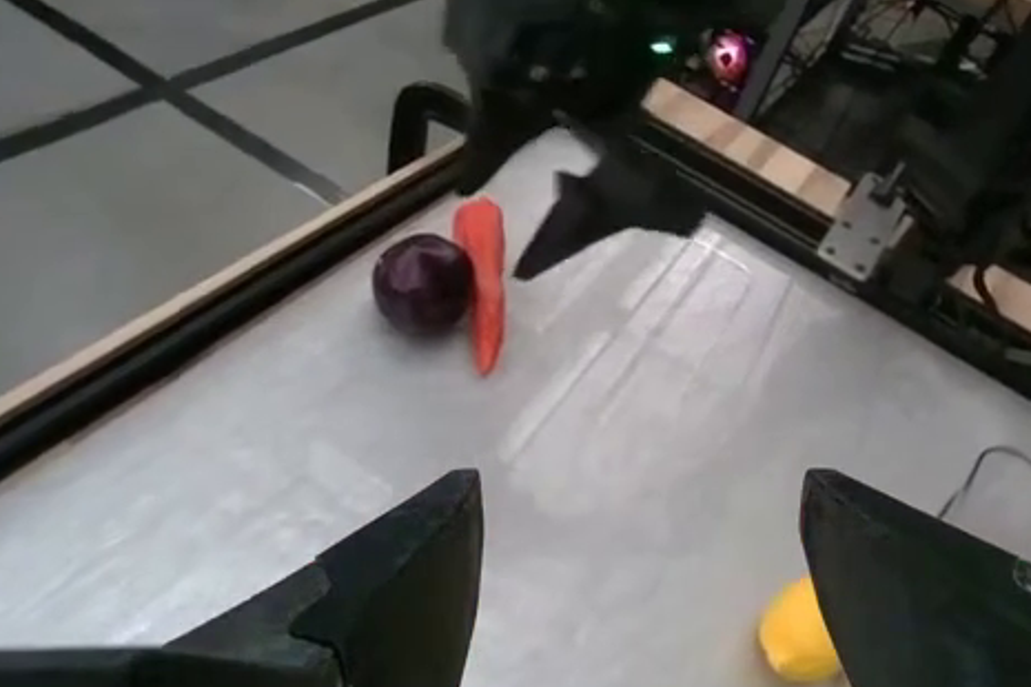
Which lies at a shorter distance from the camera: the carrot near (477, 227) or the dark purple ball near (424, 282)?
dark purple ball
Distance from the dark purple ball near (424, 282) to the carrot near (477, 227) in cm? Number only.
9.2
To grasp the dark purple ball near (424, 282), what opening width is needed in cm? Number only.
6.4
